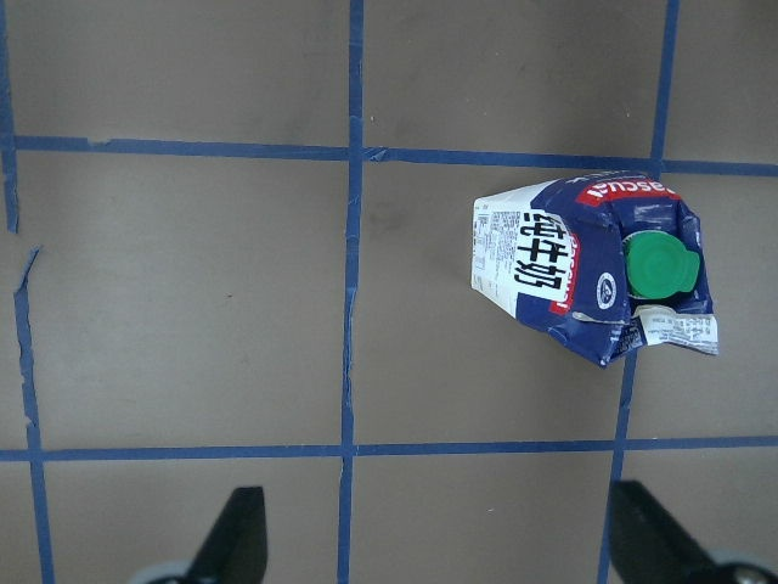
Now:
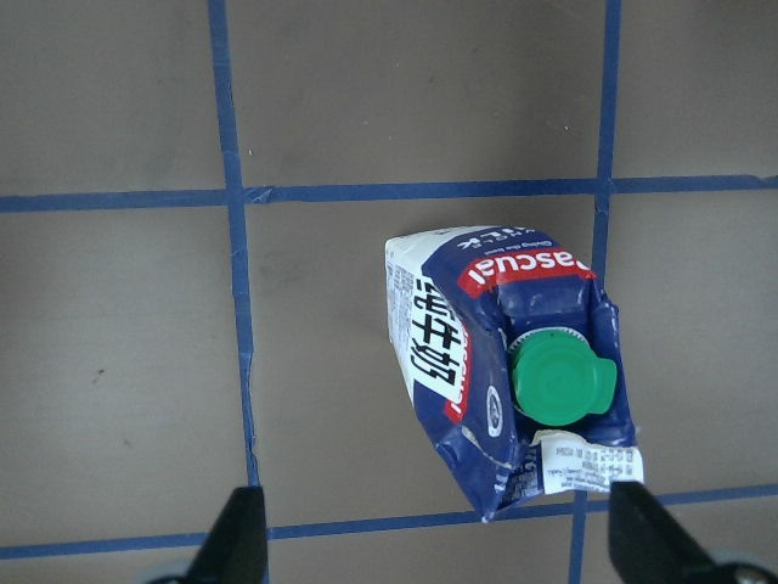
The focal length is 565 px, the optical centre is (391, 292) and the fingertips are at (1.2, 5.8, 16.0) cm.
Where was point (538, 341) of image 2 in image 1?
[644, 236]
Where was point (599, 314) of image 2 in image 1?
[685, 223]
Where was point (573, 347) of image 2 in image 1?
[669, 241]
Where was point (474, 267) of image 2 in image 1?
[592, 187]
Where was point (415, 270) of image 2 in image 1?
[522, 207]
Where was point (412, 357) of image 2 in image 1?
[516, 275]
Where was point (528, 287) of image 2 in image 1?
[633, 202]
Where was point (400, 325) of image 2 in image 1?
[499, 257]
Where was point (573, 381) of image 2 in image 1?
[668, 266]
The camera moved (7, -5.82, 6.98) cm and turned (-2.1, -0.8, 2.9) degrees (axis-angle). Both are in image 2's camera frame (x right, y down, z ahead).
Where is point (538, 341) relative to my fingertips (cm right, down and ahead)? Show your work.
In image 1: (644, 236)
Lens distortion: small
Without the rotation = (644, 236) rotated by (2.1, 0.8, -2.9) degrees = (651, 201)
Parallax in y = 201 - 341 = -140 px
Pixels from centre = 201 - 292 = -91 px
Depth = (focal length · move down - pixels from centre · move ahead) / parallax = (565 · (-5.82) - (-91) · 6.98) / (-140) = (-3288.3 - (-635.18)) / (-140) = -2653.12 / (-140) = 19.0 cm
Right of the camera = (x - centre x) · depth / focal length = (538 - 391) · 19.0 / 565 = 4.9 cm
Down from the camera = (y - centre y) · depth / focal length = (341 - 292) · 19.0 / 565 = 1.6 cm
From the fingertips = (right, down, depth) - fingertips = (4.9, 1.6, 19.0) - (1.2, 5.8, 16.0) = (3.7, -4.2, 3.0) cm
Between the fingers? no
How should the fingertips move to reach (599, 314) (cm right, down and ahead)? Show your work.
In image 1: (685, 223)
Lens distortion: small
Without the rotation = (685, 223) rotated by (2.1, 0.8, -2.9) degrees = (692, 186)
Parallax in y = 186 - 314 = -128 px
Pixels from centre = 186 - 292 = -106 px
Depth = (focal length · move down - pixels from centre · move ahead) / parallax = (565 · (-5.82) - (-106) · 6.98) / (-128) = (-3288.3 - (-739.88)) / (-128) = -2548.42 / (-128) = 19.9 cm
Right of the camera = (x - centre x) · depth / focal length = (599 - 391) · 19.9 / 565 = 7.3 cm
Down from the camera = (y - centre y) · depth / focal length = (314 - 292) · 19.9 / 565 = 0.8 cm
From the fingertips = (right, down, depth) - fingertips = (7.3, 0.8, 19.9) - (1.2, 5.8, 16.0) = (6.1, -5.0, 3.9) cm
Between the fingers? no
